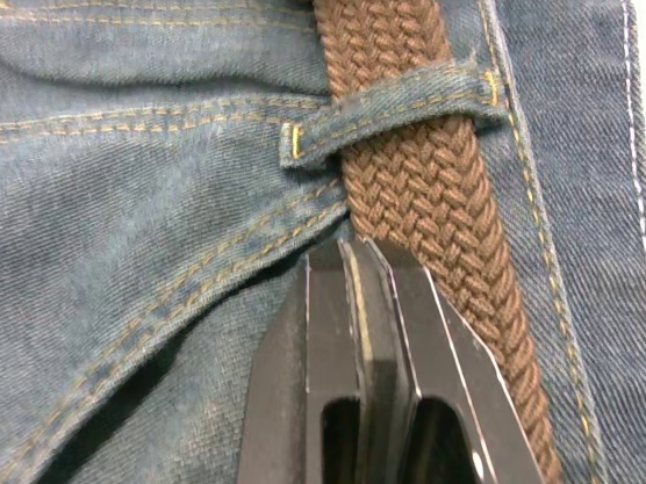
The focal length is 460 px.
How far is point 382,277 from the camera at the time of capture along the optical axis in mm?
75

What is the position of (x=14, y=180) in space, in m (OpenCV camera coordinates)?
(-0.070, -0.014, 0.103)

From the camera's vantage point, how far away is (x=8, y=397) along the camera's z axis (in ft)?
0.293

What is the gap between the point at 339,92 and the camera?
104mm

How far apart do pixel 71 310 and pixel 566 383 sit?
0.318ft

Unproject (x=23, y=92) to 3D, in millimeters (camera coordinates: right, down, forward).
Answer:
(-79, -39, 119)

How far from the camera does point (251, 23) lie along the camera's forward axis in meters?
0.120

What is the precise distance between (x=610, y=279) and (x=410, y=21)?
69 mm

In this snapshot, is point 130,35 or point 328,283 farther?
point 130,35

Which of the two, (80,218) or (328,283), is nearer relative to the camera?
(328,283)

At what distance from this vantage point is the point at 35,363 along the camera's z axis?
0.300ft

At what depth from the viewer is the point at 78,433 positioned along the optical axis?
0.084 m

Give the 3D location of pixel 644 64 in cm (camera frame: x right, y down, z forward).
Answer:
(7.4, -4.1, 10.4)

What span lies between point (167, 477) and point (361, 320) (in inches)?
1.56

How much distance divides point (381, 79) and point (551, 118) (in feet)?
0.133

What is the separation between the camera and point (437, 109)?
92 millimetres

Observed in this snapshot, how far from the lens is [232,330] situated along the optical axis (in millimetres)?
86

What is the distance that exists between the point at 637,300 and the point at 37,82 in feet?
0.491

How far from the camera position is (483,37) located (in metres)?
0.105

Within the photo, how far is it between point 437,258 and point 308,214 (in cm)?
2.9

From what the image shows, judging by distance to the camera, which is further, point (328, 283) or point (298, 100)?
point (298, 100)
